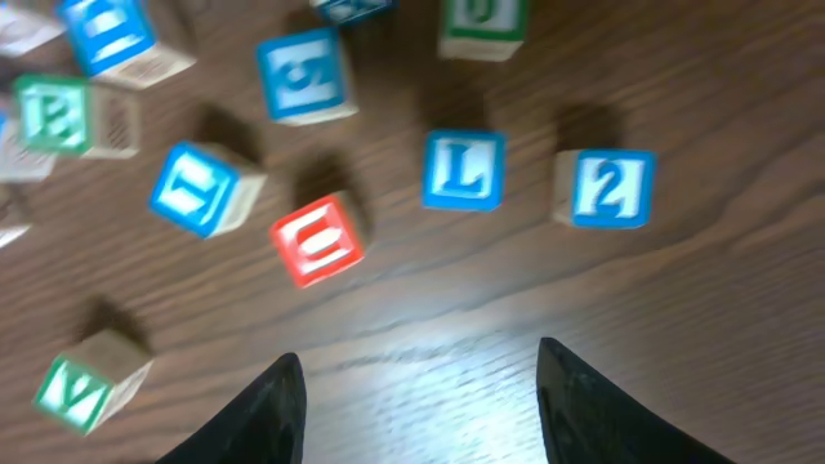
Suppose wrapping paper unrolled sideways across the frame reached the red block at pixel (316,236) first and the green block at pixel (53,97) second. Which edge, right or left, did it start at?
Right
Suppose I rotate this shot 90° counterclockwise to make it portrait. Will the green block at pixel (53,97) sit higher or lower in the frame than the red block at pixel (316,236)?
Lower
